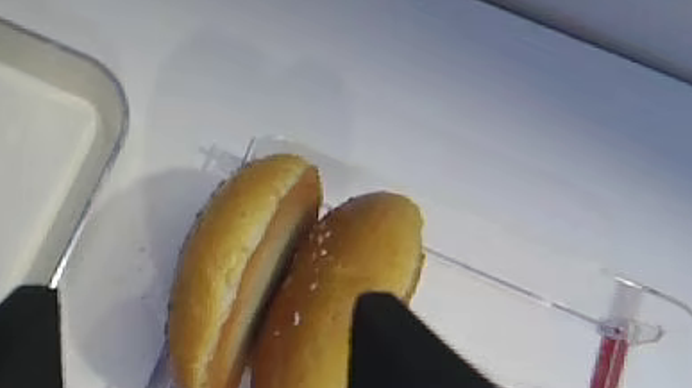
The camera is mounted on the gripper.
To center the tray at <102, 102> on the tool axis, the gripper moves 2 inches to the left and 2 inches down.
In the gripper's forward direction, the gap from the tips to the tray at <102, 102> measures 10 inches.
